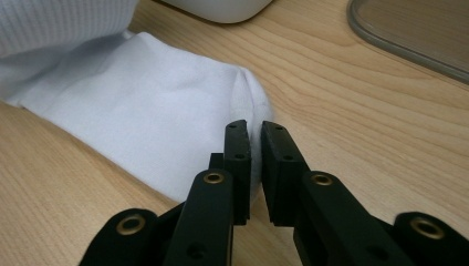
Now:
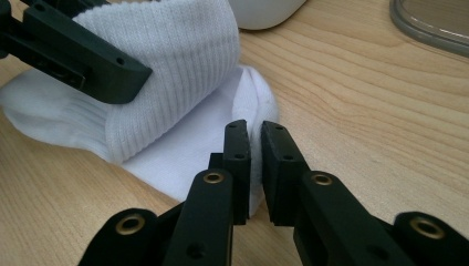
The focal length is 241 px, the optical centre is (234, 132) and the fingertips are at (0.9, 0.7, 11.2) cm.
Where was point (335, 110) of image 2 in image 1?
[291, 100]
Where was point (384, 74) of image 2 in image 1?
[336, 70]
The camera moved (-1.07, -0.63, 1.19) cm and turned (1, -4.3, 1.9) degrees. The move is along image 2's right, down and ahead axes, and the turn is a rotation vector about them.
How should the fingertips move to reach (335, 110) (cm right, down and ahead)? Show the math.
Same point in image 1: (291, 100)
Lens distortion: small
Without the rotation = (291, 100) rotated by (-1, 4.3, -1.9) degrees = (309, 101)
Parallax in x = 309 - 335 = -26 px
Pixels from centre = 309 - 234 = 75 px
Depth = (focal length × move right - pixels from centre × move ahead) / parallax = (241 × (-1.07) - 75 × 1.19) / (-26) = (-257.87 - 89.25) / (-26) = -347.12 / (-26) = 13.4 cm
Right of the camera = (x - centre x) × depth / focal length = (335 - 234) × 13.4 / 241 = 5.6 cm
Down from the camera = (y - centre y) × depth / focal length = (110 - 132) × 13.4 / 241 = -1.2 cm
From the fingertips = (right, down, depth) - fingertips = (5.6, -1.2, 13.4) - (0.9, 0.7, 11.2) = (4.7, -1.9, 2.2) cm
Would the fingertips close on that exact spot? no
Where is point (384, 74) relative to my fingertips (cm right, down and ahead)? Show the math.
Same point in image 1: (336, 70)
Lens distortion: small
Without the rotation = (336, 70) rotated by (-1, 4.3, -1.9) degrees = (355, 69)
Parallax in x = 355 - 384 = -29 px
Pixels from centre = 355 - 234 = 121 px
Depth = (focal length × move right - pixels from centre × move ahead) / parallax = (241 × (-1.07) - 121 × 1.19) / (-29) = (-257.87 - 143.99) / (-29) = -401.86 / (-29) = 13.9 cm
Right of the camera = (x - centre x) × depth / focal length = (384 - 234) × 13.9 / 241 = 8.7 cm
Down from the camera = (y - centre y) × depth / focal length = (74 - 132) × 13.9 / 241 = -3.3 cm
From the fingertips = (right, down, depth) - fingertips = (8.7, -3.3, 13.9) - (0.9, 0.7, 11.2) = (7.8, -4.0, 2.7) cm
Would the fingertips close on that exact spot? no
